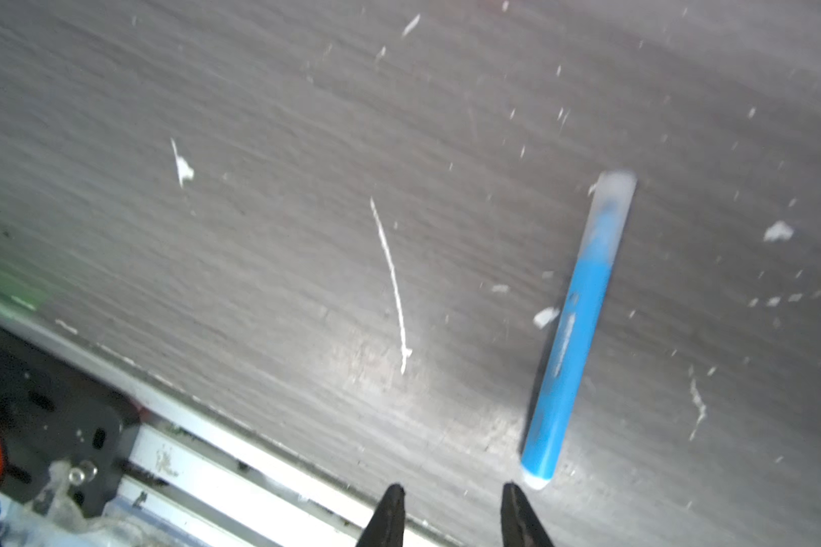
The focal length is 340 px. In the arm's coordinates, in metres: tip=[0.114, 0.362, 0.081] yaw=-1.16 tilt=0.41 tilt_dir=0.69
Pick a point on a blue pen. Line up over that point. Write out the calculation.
Blue pen: pixel (576, 329)
Going straight down, the gripper lands at: (480, 409)
Gap right in the picture ~ 0.041 m
Gap up in the picture ~ 0.039 m
Picture right, in the arm's axes = (cos(yaw), sin(yaw)) = (cos(-1.16), sin(-1.16)) = (0.399, -0.917)
Picture up, in the arm's axes = (-sin(yaw), cos(yaw)) = (0.917, 0.399)
Move = gap right * picture right + gap up * picture up = 0.041 * (0.399, -0.917) + 0.039 * (0.917, 0.399) = (0.052, -0.022) m
Target = tip + move = (0.114, 0.362) + (0.052, -0.022) = (0.166, 0.340) m
Distance to move = sqrt(0.052**2 + (-0.022)**2) = 0.056 m
Lined up already (within 0.02 m)? 0.056 >= 0.02, so no
